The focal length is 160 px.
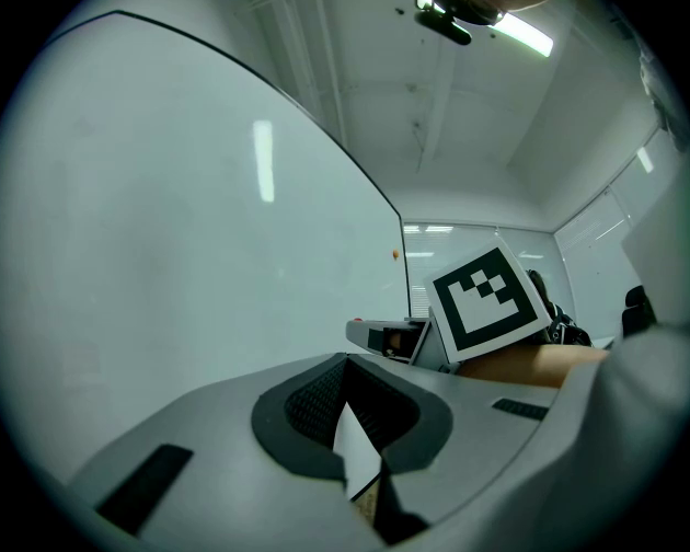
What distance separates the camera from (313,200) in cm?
27.7

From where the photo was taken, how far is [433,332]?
0.329ft

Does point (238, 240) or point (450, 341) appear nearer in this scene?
point (450, 341)

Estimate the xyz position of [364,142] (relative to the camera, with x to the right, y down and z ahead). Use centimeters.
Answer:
(27.2, -188.7, 195.1)

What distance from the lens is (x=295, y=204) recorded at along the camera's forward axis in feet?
0.791

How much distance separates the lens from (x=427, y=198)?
1.856 metres

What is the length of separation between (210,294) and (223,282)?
0.060 feet

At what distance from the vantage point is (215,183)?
147 millimetres

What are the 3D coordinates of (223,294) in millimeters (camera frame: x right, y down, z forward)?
(-123, 19, 145)

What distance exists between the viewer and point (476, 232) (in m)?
1.650

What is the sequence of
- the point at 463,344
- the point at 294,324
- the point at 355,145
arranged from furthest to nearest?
the point at 355,145 → the point at 294,324 → the point at 463,344

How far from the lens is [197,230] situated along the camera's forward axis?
13.1 centimetres

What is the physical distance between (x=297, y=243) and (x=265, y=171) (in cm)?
12.0

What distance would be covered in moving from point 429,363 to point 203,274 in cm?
20.6

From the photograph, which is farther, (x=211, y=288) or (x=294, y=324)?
(x=294, y=324)

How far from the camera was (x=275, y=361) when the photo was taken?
0.172m

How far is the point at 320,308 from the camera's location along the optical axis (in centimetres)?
24.5

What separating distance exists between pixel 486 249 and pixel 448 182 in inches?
101.26

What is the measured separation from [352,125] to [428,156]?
1.126 meters

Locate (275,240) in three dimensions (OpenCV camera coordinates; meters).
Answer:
(-0.091, -0.047, 0.205)

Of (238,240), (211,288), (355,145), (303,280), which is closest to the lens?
(211,288)

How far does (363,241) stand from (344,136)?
7.000 ft
